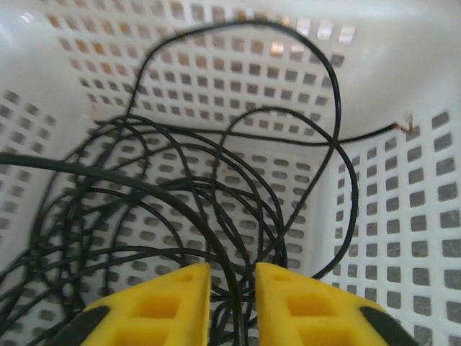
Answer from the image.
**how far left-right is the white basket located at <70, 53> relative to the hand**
left 10.0 centimetres

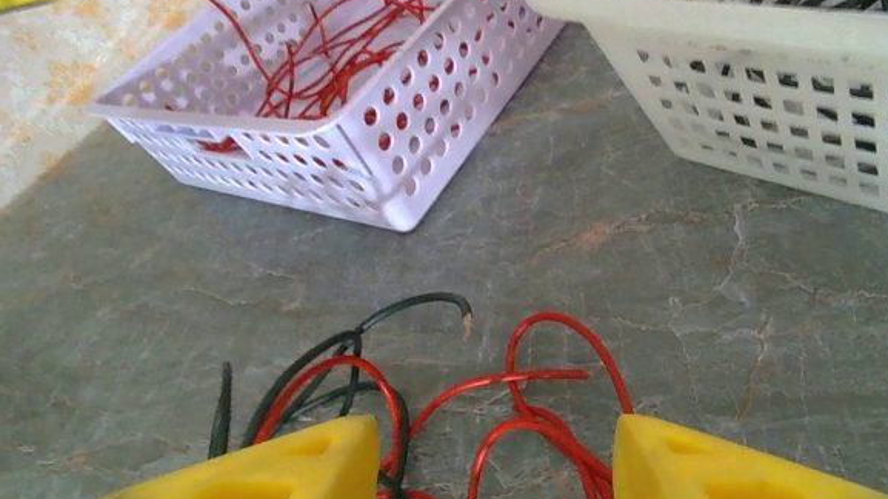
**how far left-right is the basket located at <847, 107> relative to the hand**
right 10.3 centimetres

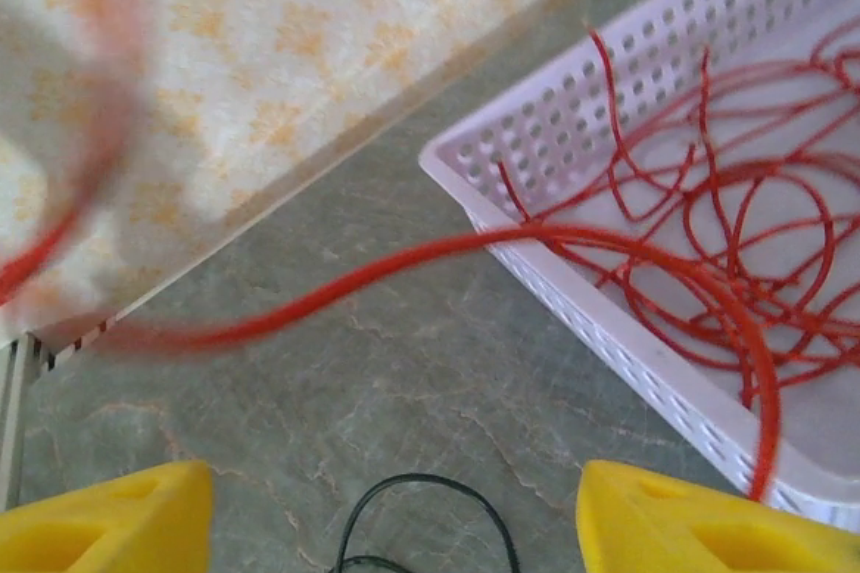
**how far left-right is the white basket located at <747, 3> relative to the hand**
right 22.0 centimetres

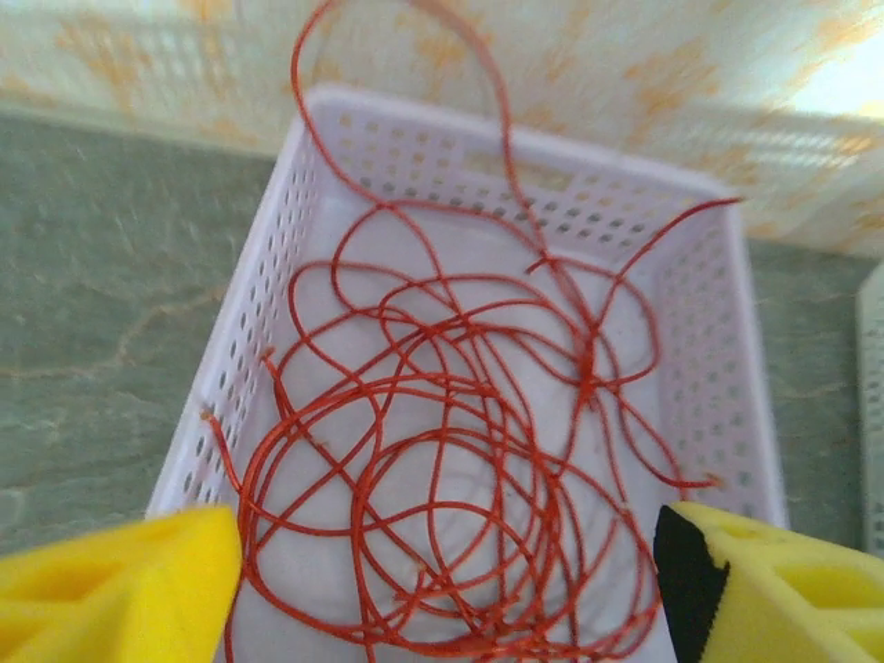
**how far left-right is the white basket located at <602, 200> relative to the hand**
right 9.9 centimetres

